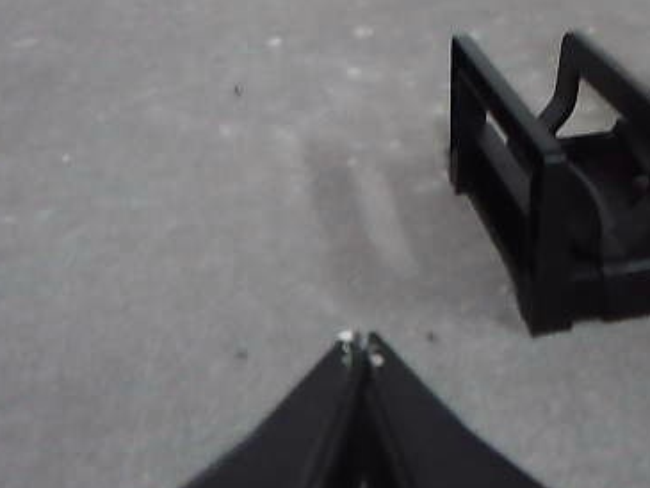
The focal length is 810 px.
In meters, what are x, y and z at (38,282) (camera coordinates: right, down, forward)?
(-0.124, 0.016, 0.359)

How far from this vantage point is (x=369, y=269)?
350mm

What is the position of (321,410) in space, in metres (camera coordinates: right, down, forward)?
(0.000, 0.021, 0.103)

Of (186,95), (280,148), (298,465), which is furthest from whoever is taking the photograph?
(186,95)

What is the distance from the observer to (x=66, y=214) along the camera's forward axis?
0.405m

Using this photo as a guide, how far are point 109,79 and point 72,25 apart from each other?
12.6cm

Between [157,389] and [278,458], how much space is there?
0.219 m

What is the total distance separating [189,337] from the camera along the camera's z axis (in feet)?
1.060

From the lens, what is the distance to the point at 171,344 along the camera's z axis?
0.320m

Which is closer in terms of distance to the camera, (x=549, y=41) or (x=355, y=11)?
(x=549, y=41)

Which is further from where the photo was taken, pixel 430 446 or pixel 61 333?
pixel 61 333

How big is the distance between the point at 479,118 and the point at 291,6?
32.6 centimetres

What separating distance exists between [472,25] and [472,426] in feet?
1.251

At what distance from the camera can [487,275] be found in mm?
342

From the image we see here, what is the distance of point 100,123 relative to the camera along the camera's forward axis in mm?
488

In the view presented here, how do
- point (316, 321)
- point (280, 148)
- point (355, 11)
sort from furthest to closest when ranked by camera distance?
point (355, 11) → point (280, 148) → point (316, 321)

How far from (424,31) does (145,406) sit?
38.2 cm

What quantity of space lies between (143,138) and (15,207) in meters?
0.086

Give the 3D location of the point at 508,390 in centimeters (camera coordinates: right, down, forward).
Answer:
(6.5, 5.2, 28.8)

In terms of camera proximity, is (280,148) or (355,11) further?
(355,11)

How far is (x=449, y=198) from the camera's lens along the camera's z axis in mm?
393

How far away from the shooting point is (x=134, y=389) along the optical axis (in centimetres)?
30.2

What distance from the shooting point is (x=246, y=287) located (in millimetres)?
347
